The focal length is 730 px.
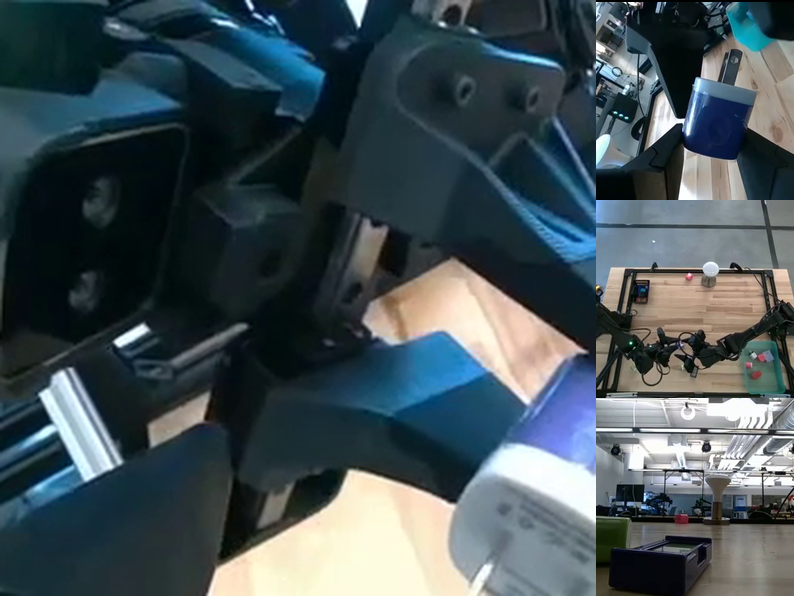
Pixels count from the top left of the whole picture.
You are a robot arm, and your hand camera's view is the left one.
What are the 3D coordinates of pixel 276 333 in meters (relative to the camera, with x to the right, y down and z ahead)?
(-0.004, 0.008, 0.161)

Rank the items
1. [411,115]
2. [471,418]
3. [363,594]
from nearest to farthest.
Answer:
1. [411,115]
2. [471,418]
3. [363,594]

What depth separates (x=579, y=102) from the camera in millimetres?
462

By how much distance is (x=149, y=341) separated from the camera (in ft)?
1.748

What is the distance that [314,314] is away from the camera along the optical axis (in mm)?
162

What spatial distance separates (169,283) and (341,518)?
0.284 m

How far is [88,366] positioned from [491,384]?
1.201 ft

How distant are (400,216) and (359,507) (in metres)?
0.302

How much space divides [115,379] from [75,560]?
441 millimetres

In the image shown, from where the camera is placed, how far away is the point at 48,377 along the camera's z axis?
13.1cm

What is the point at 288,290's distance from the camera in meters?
0.154

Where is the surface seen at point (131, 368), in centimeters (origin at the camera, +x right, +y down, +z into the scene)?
(-10.9, 4.8, 50.9)

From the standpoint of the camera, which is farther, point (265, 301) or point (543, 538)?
point (265, 301)

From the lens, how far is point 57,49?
11.7 centimetres

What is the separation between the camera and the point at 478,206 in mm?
122

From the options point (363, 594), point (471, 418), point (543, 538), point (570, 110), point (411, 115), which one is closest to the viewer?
point (543, 538)

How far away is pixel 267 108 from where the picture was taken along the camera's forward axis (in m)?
0.140

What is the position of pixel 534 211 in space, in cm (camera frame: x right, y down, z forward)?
(4.5, -1.6, 13.4)

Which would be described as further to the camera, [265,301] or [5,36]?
[265,301]

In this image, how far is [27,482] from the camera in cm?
53.5

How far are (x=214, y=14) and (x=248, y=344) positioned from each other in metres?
0.069

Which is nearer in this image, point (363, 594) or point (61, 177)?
point (61, 177)

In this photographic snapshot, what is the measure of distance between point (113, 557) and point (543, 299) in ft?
0.257
